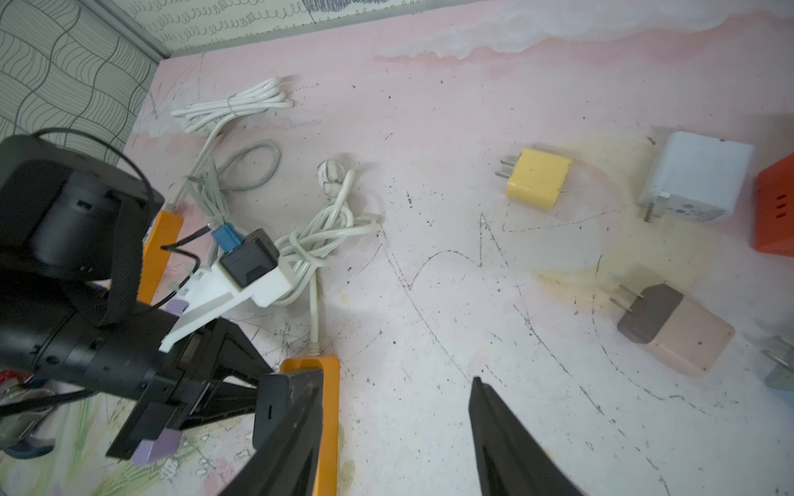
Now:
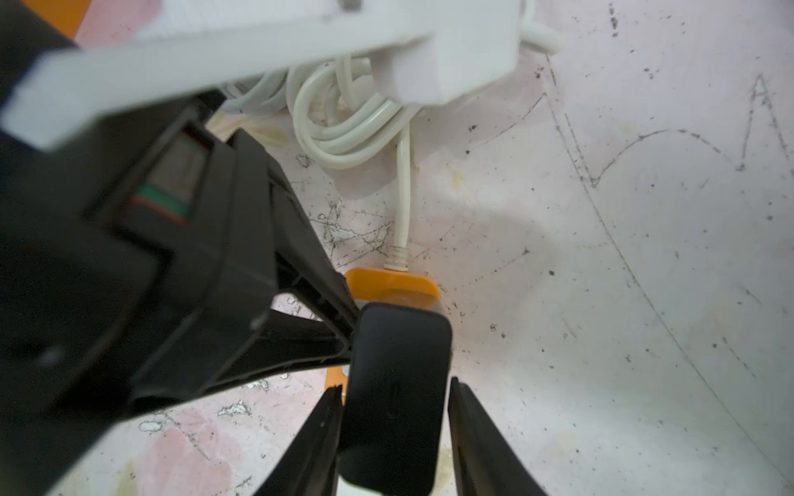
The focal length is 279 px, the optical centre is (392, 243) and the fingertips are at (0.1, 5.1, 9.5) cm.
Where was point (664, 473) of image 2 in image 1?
[467, 457]
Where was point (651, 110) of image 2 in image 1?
[432, 242]
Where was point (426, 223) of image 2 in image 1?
[331, 325]
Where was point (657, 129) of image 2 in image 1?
[437, 252]
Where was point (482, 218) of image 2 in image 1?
[357, 317]
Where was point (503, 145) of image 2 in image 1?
[364, 275]
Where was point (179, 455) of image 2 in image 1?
[215, 487]
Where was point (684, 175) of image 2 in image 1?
[453, 274]
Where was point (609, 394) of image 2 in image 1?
[432, 411]
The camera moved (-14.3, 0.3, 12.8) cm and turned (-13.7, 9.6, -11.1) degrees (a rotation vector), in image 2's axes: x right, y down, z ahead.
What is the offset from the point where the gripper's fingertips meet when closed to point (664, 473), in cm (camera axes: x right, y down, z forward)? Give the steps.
Match in image 1: (467, 457)
Lens distortion: small
With the camera's turn undone = (467, 457) rotated by (13.7, -9.6, 11.1) degrees = (382, 368)
Disparity in x = 382 - 664 = -282 px
Pixels from centre = 382 - 392 = -10 px
Depth = (focal length * move right - pixels from centre * move ahead) / disparity = (279 * (-14.3) - (-10) * 12.8) / (-282) = (-3989.7 - (-128)) / (-282) = -3861.7 / (-282) = 13.7 cm
Right of the camera ≈ 13.4 cm
Down from the camera ≈ 10.6 cm
From the fingertips = (right, down, depth) - fingertips = (13.4, 10.6, 13.7) - (0.1, 5.1, 9.5) = (13.3, 5.5, 4.2) cm
Between the fingers? no
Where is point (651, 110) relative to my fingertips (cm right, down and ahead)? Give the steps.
Match in image 1: (432, 242)
Lens distortion: small
With the camera's turn undone = (432, 242) rotated by (13.7, -9.6, 11.1) degrees = (392, 178)
Disparity in x = 392 - 651 = -259 px
Pixels from centre = 392 - 392 = 0 px
Depth = (focal length * move right - pixels from centre * move ahead) / disparity = (279 * (-14.3) - 0 * 12.8) / (-259) = (-3989.7 - 0) / (-259) = -3989.7 / (-259) = 15.4 cm
Right of the camera ≈ 14.3 cm
Down from the camera ≈ -6.9 cm
From the fingertips = (right, down, depth) - fingertips = (14.3, -6.9, 15.4) - (0.1, 5.1, 9.5) = (14.2, -12.0, 5.9) cm
Between the fingers? no
